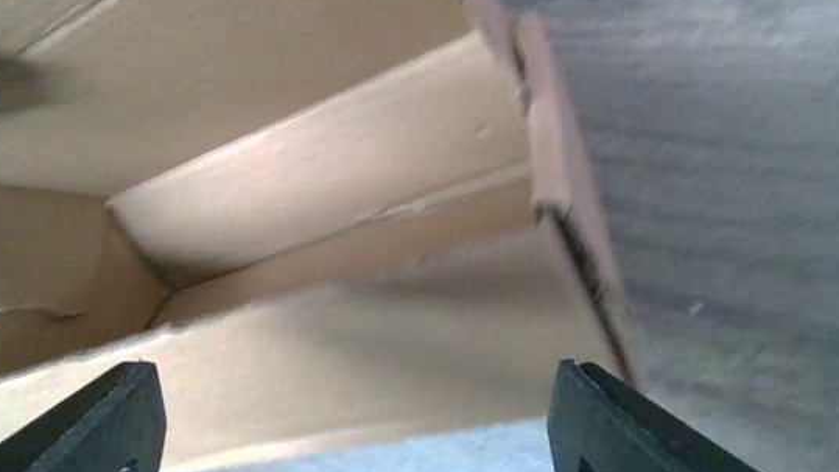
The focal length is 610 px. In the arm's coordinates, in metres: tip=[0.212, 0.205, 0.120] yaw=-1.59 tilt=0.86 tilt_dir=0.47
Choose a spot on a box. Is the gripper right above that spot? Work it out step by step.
Box: pixel (279, 167)
Going straight down, the gripper lands at: (434, 390)
Offset right in the image ≈ -0.069 m
Offset up in the image ≈ 0.070 m
Image right, in the arm's axes = (cos(yaw), sin(yaw)) = (cos(-1.59), sin(-1.59)) = (-0.019, -1.000)
Image up, in the arm's axes = (-sin(yaw), cos(yaw)) = (1.000, -0.019)
Move = offset right · image right + offset up · image up = -0.069 · (-0.019, -1.000) + 0.070 · (1.000, -0.019) = (0.071, 0.068) m
Goal = tip + move = (0.212, 0.205) + (0.071, 0.068) = (0.283, 0.273) m
Length of the move = √(0.071² + 0.068²) = 0.098 m
Lined up (within 0.02 m)? 0.098 ≥ 0.02, so no
